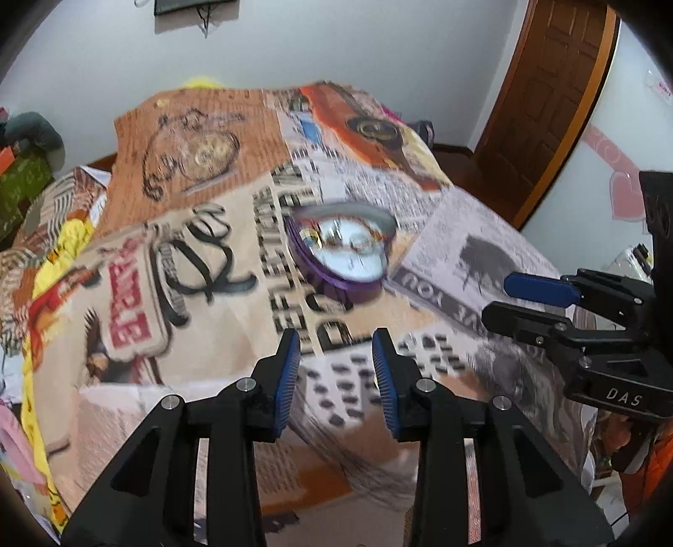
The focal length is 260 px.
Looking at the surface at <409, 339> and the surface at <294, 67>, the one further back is the surface at <294, 67>.
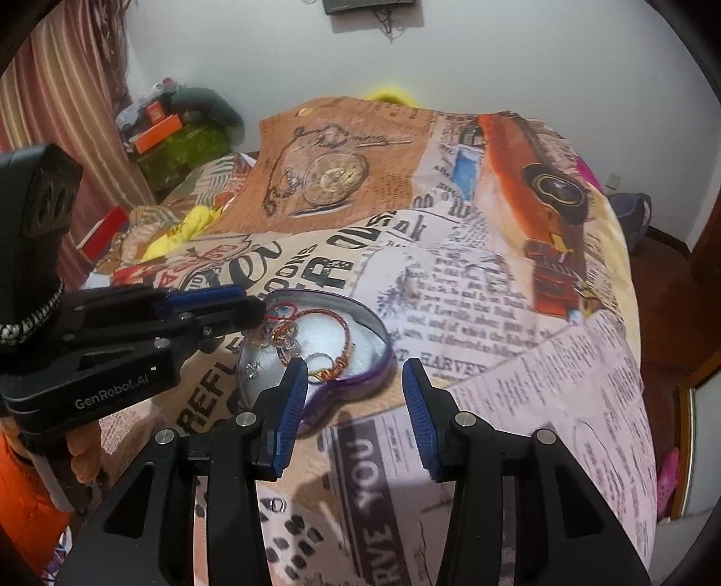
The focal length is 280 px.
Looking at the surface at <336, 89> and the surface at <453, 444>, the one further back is the surface at <336, 89>.
